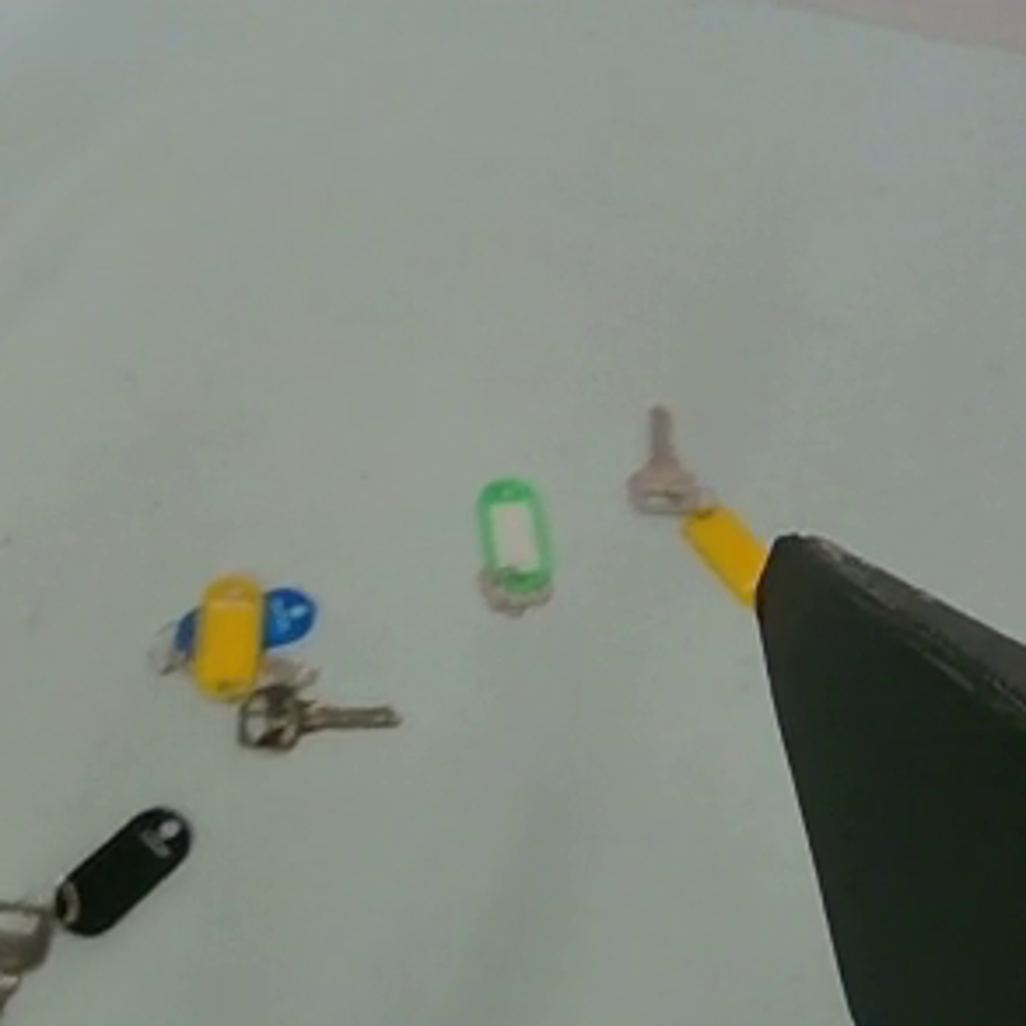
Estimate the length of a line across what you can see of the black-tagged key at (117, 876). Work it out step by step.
Actual size: about 4.7 cm
Edge pixels: (63, 925), (183, 817)
Size in pixels = sqrt((183 - 63)^2 + (925 - 817)^2) = 161 px
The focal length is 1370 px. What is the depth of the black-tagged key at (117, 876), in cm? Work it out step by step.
Distance = focal length * actual size / size in pixels = 1370 * 4.7 / 161 = 40.0 cm
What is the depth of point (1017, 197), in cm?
61.3
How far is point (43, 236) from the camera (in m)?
0.606
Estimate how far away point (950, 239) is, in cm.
59.7
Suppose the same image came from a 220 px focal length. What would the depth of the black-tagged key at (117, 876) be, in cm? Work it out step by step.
Distance = focal length * actual size / size in pixels = 220 * 4.7 / 161 = 6.4 cm
